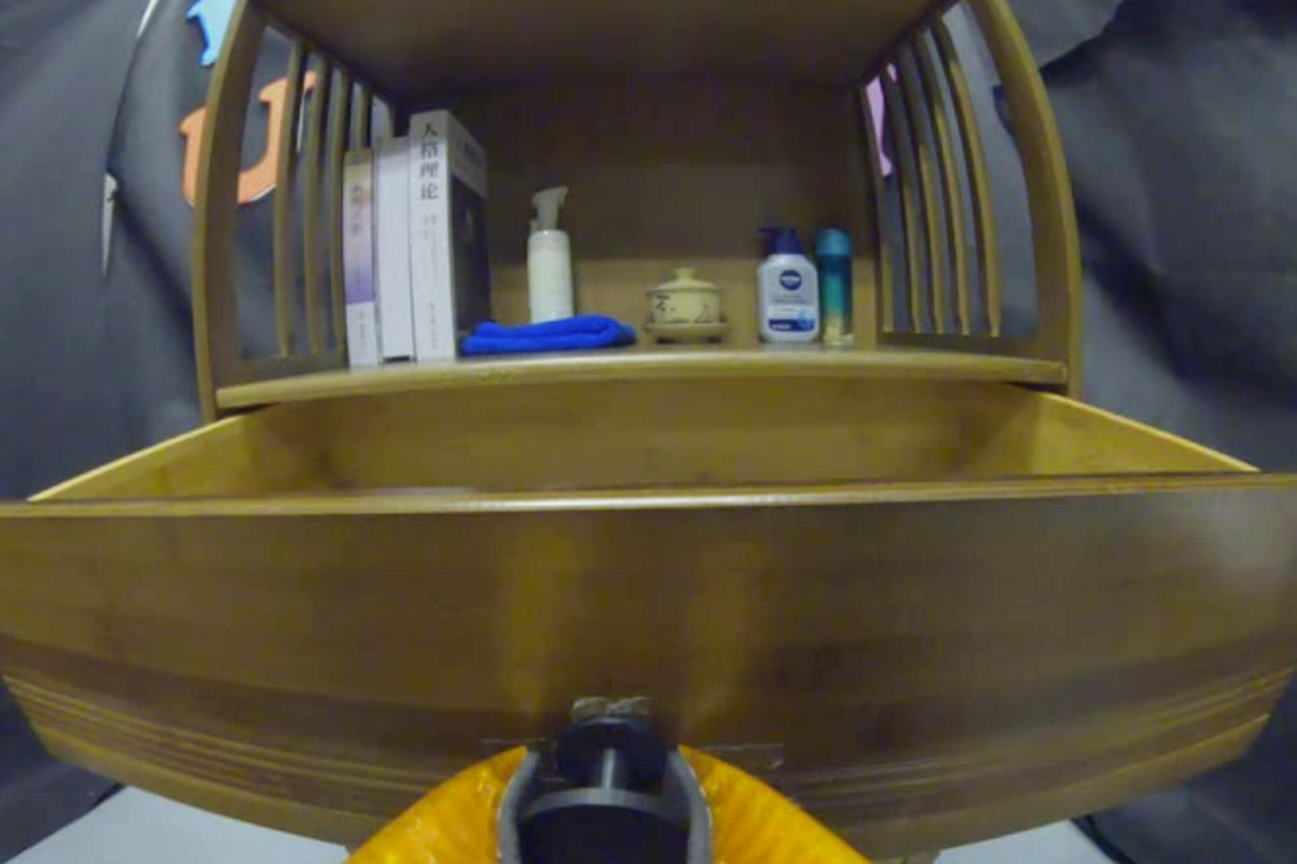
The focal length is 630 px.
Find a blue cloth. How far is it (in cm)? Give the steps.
Pixel: (590, 332)
Opposite edges: (462, 339), (632, 329)
Size in pixels = sqrt((632 - 462)^2 + (339 - 329)^2) = 170 px
True size ≈ 14.3 cm
Depth = focal length * true size / size in pixels = 630 * 14.3 / 170 = 53.0 cm
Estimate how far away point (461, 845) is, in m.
0.10
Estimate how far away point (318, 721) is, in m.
0.15
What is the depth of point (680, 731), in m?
0.14
